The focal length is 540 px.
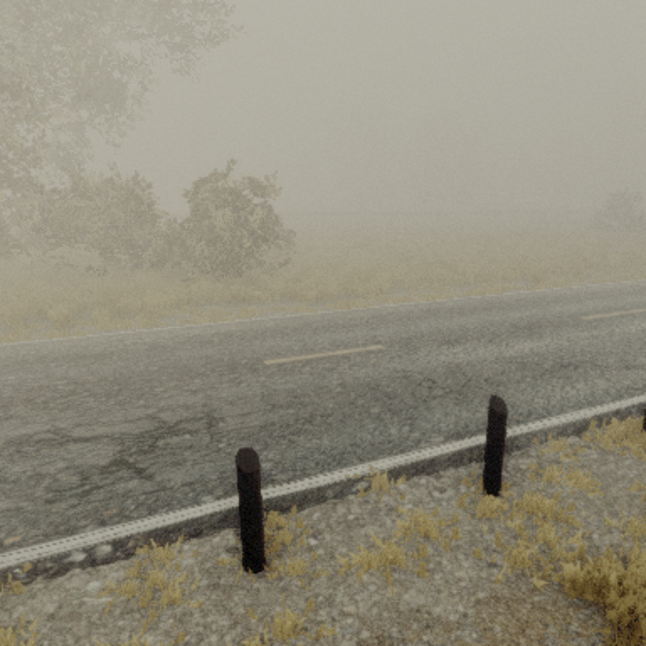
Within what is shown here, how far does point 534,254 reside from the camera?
75.8 feet

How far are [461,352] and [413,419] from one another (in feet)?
9.80

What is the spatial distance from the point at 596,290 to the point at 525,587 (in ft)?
44.2

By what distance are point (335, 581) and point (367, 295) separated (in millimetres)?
11533

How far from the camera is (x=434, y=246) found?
27.2 meters

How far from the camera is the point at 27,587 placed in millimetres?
4354

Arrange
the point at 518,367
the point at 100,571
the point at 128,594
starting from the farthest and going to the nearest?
the point at 518,367, the point at 100,571, the point at 128,594

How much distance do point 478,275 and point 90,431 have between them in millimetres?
14553

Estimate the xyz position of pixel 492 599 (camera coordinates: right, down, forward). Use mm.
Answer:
(1339, 2182, 4019)

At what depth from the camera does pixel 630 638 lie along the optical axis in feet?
11.3

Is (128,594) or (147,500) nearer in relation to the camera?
(128,594)

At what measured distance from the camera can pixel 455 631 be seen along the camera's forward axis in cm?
374

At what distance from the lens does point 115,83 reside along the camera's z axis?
2185cm

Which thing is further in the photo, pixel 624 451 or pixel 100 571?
pixel 624 451

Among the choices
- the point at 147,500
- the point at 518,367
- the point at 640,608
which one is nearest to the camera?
the point at 640,608

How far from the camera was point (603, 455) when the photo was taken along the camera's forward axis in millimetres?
6203

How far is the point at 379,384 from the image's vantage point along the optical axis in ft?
26.2

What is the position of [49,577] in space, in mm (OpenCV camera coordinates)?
(-2184, 2071, 4459)

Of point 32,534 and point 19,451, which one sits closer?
point 32,534

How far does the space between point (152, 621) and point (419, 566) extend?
6.87 feet

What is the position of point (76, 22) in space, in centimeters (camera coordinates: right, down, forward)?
(-712, -876, 1705)
